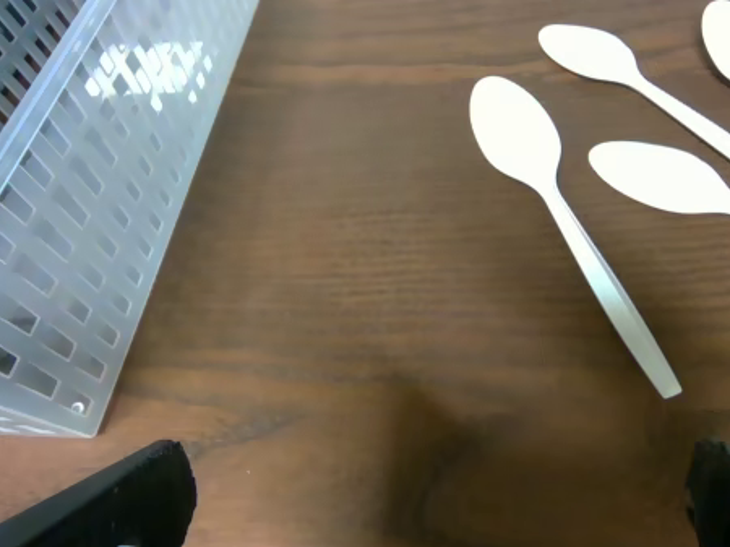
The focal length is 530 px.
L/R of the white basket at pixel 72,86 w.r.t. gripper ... Left.
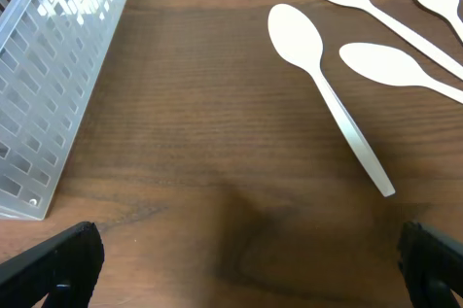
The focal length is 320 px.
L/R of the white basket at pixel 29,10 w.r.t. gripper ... Left.
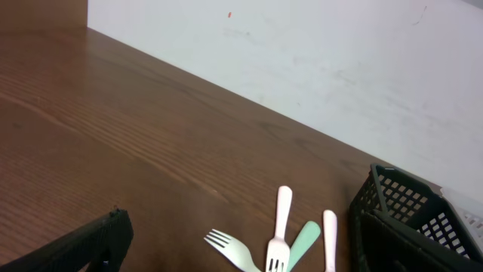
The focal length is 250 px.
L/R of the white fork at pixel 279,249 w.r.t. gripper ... Right.
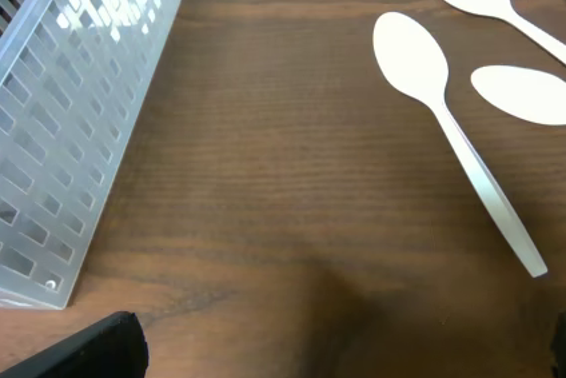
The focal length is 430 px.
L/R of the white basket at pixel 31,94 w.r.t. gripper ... Left.
